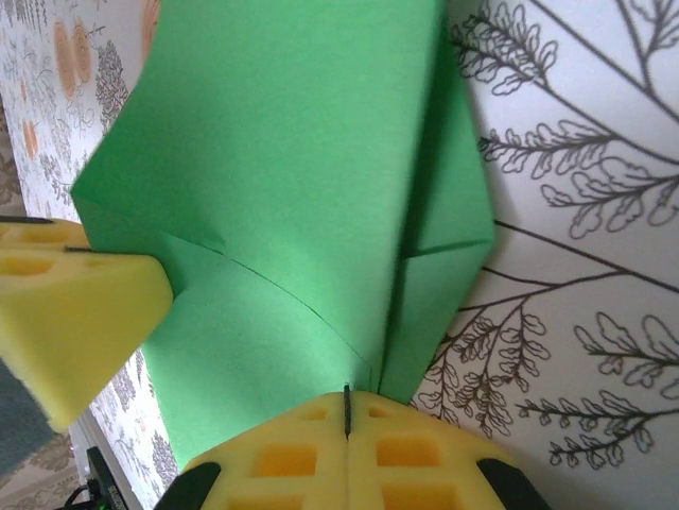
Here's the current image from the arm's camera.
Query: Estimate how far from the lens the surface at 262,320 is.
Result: Close to 4.0 in.
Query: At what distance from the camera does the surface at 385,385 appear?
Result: 3.3 in or so.
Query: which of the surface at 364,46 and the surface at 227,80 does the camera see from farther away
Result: The more distant is the surface at 227,80.
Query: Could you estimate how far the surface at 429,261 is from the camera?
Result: Estimated at 2.7 in.
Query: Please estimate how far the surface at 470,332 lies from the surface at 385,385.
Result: The distance is about 0.9 in.
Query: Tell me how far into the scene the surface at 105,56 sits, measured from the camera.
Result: Approximately 7.1 in.
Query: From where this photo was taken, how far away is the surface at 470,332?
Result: Approximately 2.7 in.
